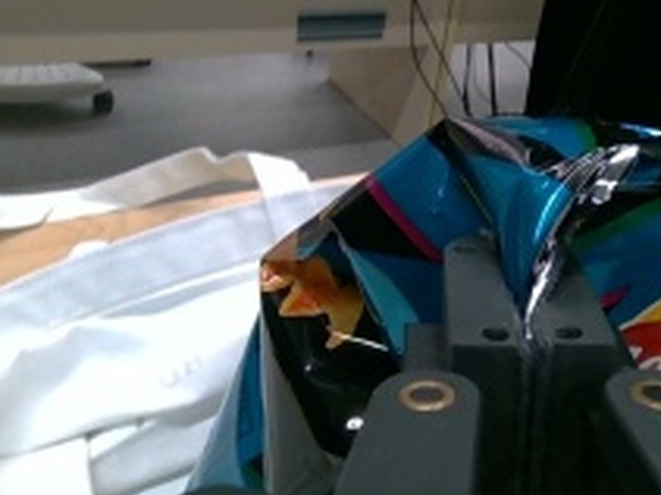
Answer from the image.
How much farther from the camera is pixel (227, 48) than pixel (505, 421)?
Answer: 1.35 m farther.
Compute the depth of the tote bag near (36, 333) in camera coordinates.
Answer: Looks like 0.30 m.
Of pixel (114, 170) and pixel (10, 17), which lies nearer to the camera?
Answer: Pixel (10, 17), I think.
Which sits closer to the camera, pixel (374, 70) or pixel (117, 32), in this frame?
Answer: I'd say pixel (117, 32).
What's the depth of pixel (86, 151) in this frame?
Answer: It's about 1.65 m away.
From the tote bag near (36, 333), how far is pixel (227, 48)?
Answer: Straight line: 1.22 m.
